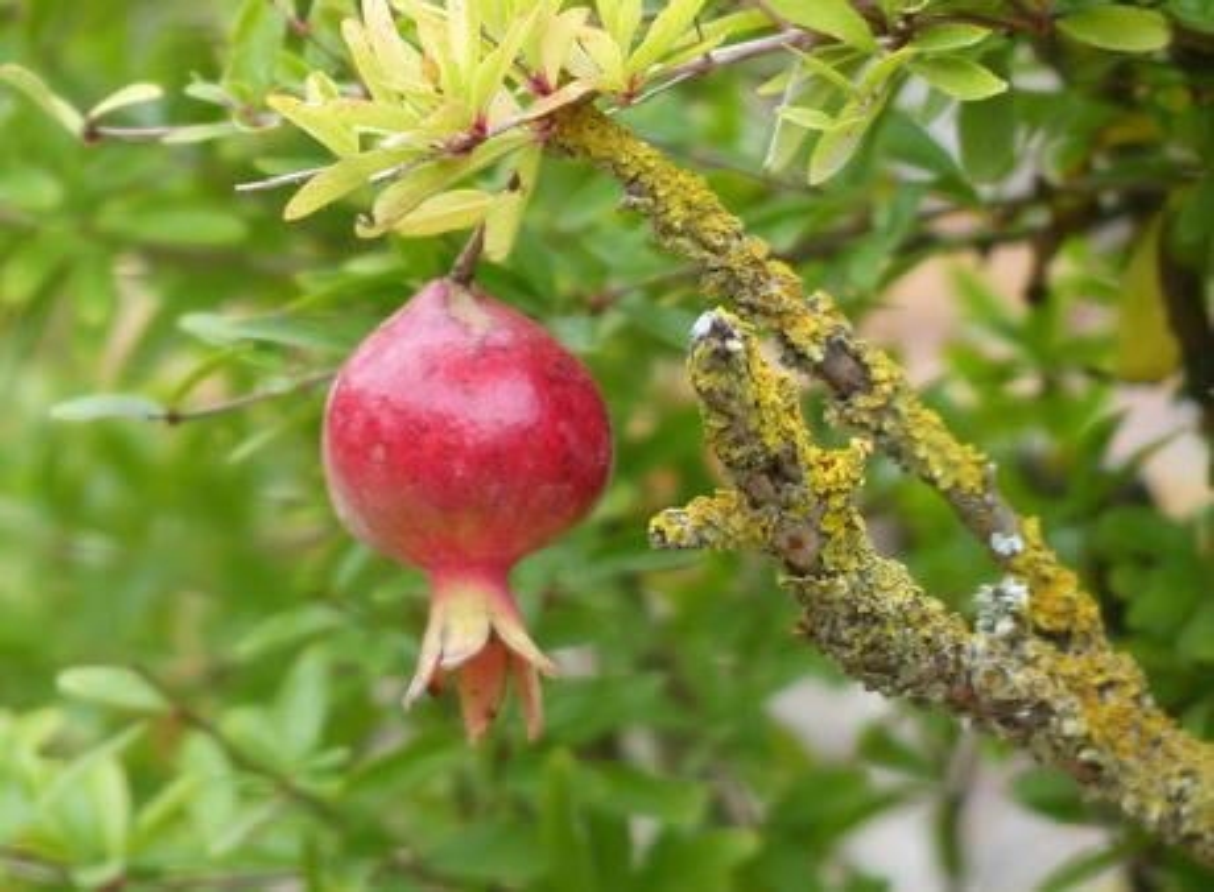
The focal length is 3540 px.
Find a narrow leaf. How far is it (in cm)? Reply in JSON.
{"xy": [341, 180], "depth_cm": 71.4}
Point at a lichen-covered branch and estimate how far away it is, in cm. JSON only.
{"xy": [830, 357], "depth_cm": 72.9}
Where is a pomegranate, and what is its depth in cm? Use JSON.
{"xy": [468, 476], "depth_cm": 72.0}
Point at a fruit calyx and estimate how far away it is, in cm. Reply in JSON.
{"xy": [479, 650], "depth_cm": 73.5}
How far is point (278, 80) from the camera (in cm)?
83.5
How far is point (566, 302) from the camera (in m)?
0.913
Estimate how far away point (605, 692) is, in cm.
101.2
